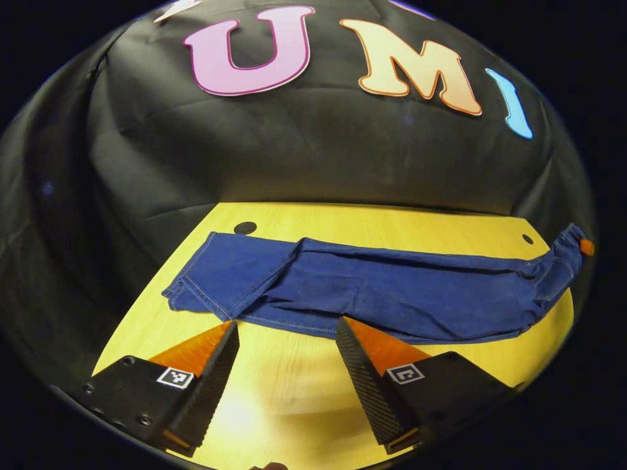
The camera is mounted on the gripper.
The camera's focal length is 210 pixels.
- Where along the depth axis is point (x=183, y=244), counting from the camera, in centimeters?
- About 40.1 centimeters from the camera.
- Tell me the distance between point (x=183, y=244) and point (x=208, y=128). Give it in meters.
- Straight line: 0.307 meters.
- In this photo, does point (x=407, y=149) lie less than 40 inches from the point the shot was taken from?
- Yes
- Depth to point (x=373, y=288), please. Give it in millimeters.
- The camera is 309 millimeters from point (x=373, y=288).
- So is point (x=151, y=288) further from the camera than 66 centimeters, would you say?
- No
